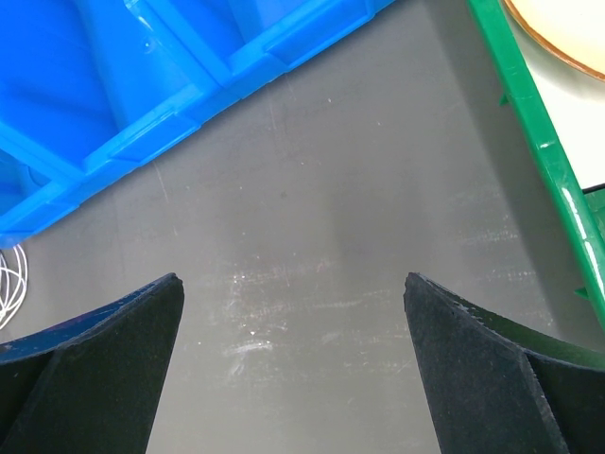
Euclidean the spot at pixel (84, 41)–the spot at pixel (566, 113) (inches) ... 16.6
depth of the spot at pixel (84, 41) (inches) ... 14.5
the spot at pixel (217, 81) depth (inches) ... 10.1
